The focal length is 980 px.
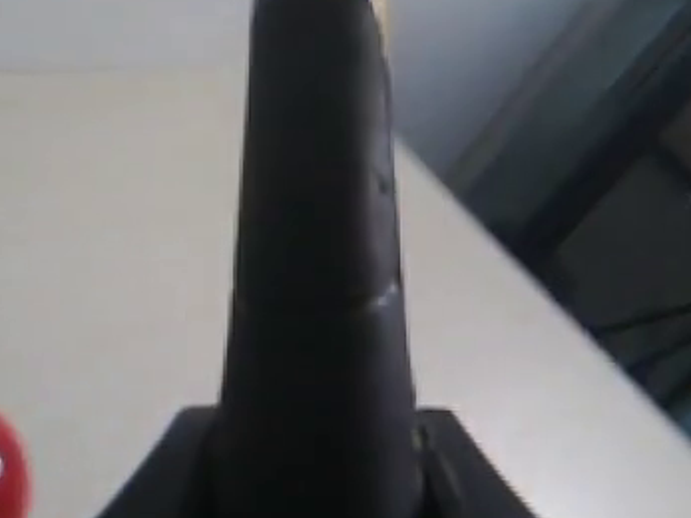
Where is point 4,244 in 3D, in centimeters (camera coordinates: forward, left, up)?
(55.7, 19.5, 0.9)

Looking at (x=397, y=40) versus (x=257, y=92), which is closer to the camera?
(x=257, y=92)

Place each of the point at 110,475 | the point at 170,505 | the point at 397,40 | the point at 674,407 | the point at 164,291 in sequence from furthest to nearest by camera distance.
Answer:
1. the point at 674,407
2. the point at 397,40
3. the point at 164,291
4. the point at 110,475
5. the point at 170,505

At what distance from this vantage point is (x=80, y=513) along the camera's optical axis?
45.4 cm

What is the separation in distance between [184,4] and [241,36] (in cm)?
9.4

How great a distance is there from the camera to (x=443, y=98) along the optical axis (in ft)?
4.169

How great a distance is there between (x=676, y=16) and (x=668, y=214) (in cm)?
151.8

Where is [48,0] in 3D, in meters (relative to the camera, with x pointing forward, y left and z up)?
(0.657, 0.202, 0.176)

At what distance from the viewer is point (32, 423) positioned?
1.563 feet

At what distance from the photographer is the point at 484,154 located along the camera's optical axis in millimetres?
1493

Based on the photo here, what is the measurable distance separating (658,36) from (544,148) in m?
0.377

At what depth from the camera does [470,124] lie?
1413 mm

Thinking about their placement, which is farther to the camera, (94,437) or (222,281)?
(222,281)

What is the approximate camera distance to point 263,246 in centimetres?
9.4

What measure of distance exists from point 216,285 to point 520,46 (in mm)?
815

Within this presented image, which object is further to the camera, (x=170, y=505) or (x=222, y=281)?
(x=222, y=281)

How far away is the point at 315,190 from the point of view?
0.095 m

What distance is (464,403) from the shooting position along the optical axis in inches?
27.53

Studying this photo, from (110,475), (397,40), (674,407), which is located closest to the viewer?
(110,475)

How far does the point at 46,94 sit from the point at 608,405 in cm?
50.5

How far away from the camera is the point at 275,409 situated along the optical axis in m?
0.088

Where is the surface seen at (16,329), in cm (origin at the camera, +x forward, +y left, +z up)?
(51.4, 17.3, -3.7)

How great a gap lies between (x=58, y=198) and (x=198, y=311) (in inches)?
4.50
